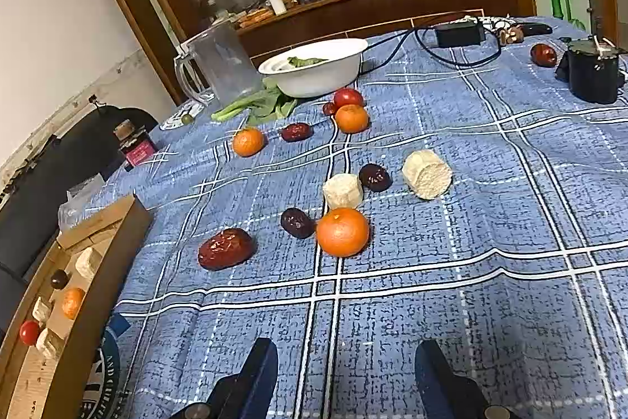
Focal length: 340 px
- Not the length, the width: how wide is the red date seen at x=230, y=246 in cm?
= 2.7
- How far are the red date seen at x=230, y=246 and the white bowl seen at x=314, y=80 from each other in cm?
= 26.3
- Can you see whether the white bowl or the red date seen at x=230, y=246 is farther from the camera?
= white bowl
